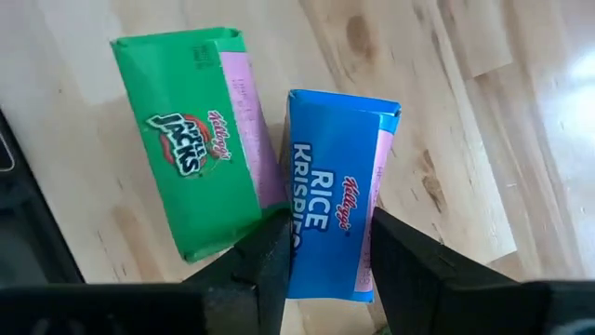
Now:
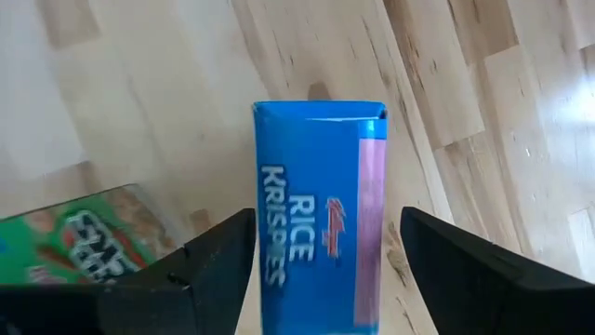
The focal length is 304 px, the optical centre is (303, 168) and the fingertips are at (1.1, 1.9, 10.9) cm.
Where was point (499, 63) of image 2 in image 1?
[526, 3]
